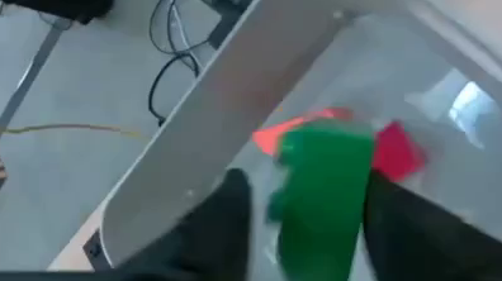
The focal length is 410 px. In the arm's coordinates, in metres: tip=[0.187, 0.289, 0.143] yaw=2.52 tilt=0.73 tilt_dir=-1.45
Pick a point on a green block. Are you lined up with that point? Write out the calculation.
Green block: at (322, 217)
Spot straight below the gripper: (304, 191)
Gap right in the picture ≈ 0.010 m
Gap up in the picture ≈ -0.005 m
Picture right, in the arm's axes = (cos(yaw), sin(yaw)) = (cos(2.52), sin(2.52)) = (-0.813, 0.582)
Picture up, in the arm's axes = (-sin(yaw), cos(yaw)) = (-0.582, -0.813)
Move = gap right × picture right + gap up × picture up = 0.010 × (-0.813, 0.582) + (-0.005) × (-0.582, -0.813) = (-0.005, 0.010) m
New position = tip + move = (0.187, 0.289) + (-0.005, 0.010) = (0.182, 0.299) m
Distance to move = √((-0.005)² + 0.010²) = 0.011 m
Lined up (within 0.02 m)? 0.011 < 0.02, so yes
